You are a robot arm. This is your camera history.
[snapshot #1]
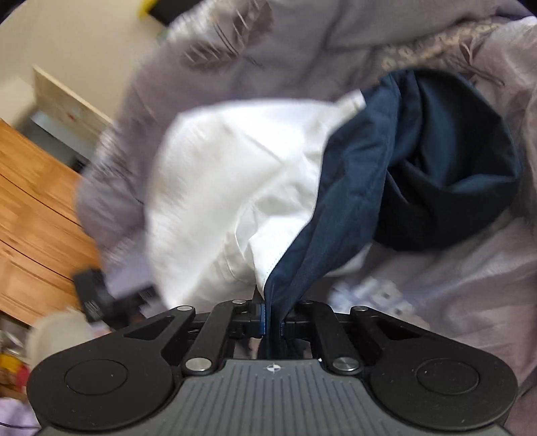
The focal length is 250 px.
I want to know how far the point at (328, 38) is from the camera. Looks like 25.9cm.
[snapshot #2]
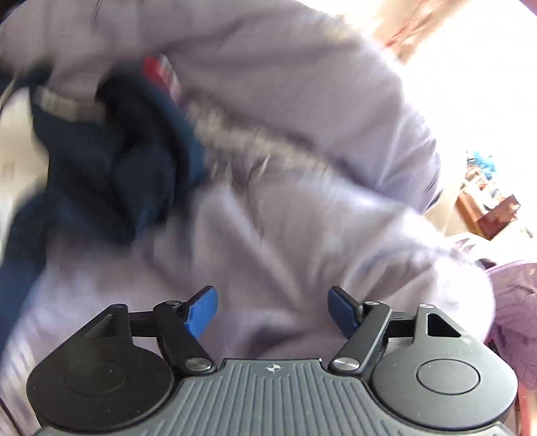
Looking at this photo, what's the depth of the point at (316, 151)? Estimated at 31.6cm.
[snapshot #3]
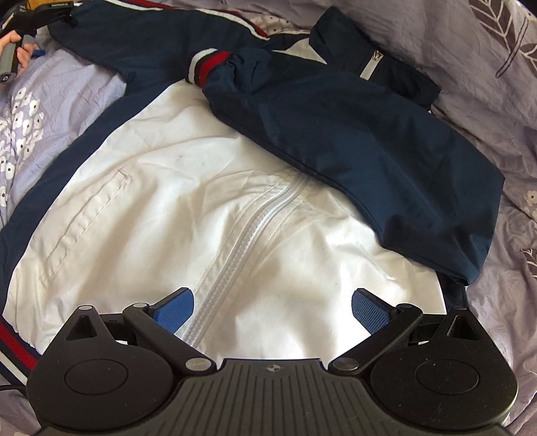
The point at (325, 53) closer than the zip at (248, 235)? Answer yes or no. no
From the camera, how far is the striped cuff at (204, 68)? Close to 23.5cm.
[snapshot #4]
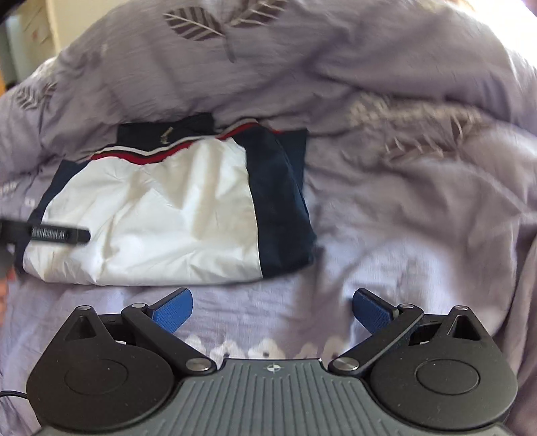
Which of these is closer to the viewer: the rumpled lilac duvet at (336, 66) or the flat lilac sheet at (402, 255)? The flat lilac sheet.
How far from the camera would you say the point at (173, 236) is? About 23.4cm.
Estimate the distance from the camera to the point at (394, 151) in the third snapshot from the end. I'd estimate 31.0cm.
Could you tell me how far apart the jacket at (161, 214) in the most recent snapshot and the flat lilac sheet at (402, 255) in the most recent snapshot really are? Best guess: 24.0cm.
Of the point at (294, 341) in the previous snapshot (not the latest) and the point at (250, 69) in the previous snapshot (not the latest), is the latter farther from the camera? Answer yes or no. yes
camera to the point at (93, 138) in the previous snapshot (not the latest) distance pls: Its depth is about 21.0cm.
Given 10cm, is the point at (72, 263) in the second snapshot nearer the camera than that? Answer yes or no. no
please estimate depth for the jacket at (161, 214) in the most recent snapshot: I'd estimate 25.5cm.
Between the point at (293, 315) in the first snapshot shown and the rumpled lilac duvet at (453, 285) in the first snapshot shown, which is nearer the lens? That would be the point at (293, 315) in the first snapshot shown.
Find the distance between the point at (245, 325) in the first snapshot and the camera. It's about 8.9cm away.
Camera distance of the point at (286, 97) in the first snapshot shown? Roughly 35.5cm.
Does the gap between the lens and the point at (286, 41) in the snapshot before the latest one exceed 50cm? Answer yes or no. no
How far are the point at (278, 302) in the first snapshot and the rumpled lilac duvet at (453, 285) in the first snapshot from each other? Around 15.3cm.
